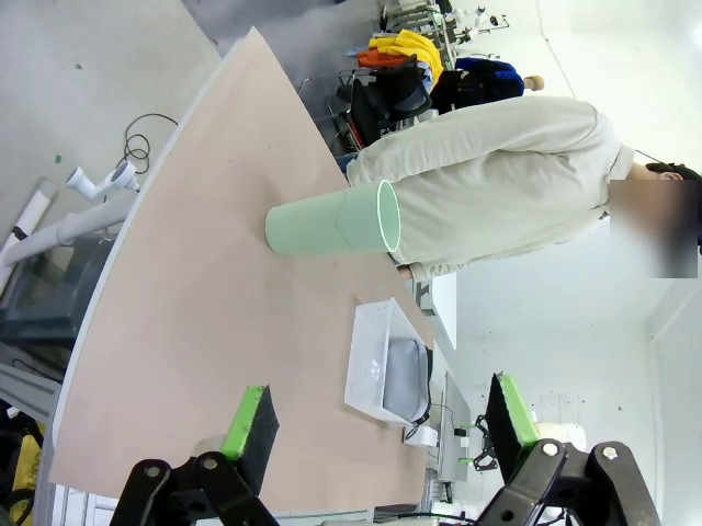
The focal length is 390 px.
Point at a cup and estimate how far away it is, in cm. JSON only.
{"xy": [330, 225], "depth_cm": 45.6}
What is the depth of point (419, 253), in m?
1.002
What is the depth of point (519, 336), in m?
3.458
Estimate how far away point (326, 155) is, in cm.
68.2
